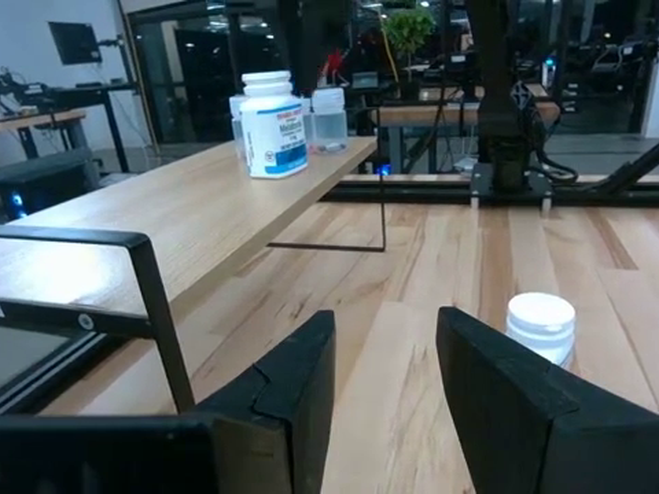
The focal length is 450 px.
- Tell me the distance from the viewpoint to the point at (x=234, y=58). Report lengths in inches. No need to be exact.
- 133 in
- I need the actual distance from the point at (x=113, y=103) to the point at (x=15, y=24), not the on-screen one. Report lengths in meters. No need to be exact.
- 1.01 m
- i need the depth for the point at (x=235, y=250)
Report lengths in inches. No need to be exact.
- 9 in
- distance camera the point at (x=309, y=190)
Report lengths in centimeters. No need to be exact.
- 33 cm
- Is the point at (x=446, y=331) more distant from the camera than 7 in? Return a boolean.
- false
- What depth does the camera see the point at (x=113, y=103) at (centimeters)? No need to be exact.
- 329 cm
